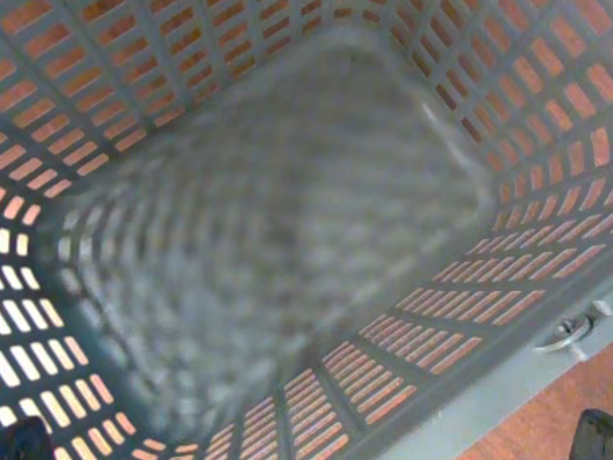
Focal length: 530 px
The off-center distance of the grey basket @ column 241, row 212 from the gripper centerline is 65 mm left.
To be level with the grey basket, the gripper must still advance 351 mm.
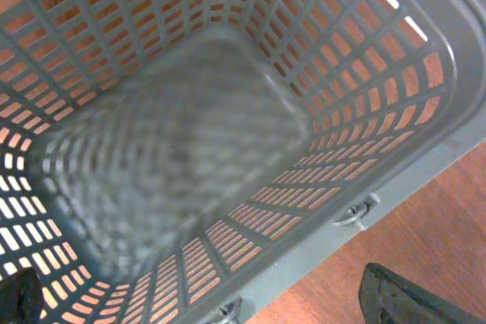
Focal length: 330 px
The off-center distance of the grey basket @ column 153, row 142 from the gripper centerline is 71 mm left.
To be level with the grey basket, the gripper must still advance 350 mm.
